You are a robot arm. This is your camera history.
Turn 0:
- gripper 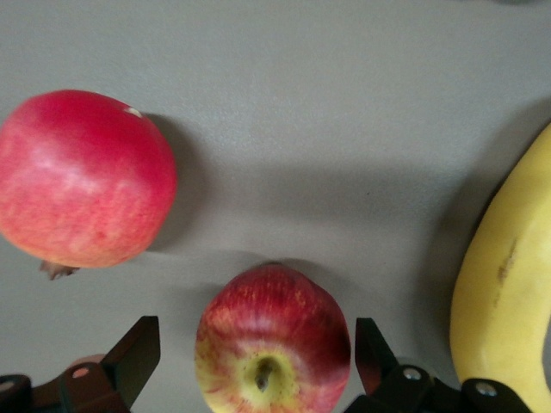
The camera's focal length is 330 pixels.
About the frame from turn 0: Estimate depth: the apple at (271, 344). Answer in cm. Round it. about 14 cm
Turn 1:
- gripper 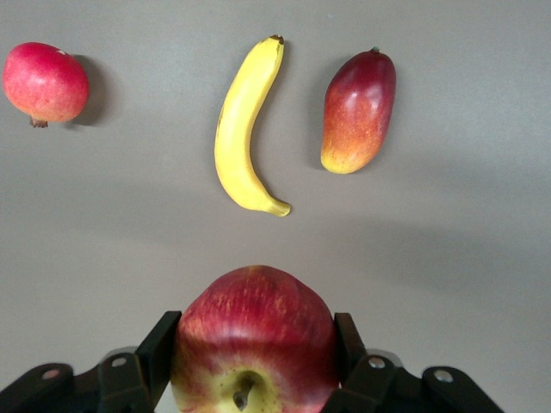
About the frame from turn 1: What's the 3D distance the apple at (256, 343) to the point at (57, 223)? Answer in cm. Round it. about 44 cm
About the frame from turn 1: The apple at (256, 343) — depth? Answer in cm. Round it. about 13 cm
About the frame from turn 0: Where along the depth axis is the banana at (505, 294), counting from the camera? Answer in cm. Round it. about 15 cm
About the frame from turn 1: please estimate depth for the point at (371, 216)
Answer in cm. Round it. about 39 cm
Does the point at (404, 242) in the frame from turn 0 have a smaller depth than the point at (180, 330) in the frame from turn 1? no
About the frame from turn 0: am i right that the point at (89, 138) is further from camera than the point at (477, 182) no
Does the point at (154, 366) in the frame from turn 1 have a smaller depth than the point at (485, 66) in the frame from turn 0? yes
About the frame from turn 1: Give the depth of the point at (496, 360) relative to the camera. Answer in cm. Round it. about 42 cm
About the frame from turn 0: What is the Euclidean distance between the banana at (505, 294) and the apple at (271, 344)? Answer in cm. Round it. about 11 cm
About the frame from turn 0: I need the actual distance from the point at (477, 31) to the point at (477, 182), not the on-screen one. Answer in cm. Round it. about 8 cm
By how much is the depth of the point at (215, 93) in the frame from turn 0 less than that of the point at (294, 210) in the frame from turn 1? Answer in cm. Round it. 22 cm
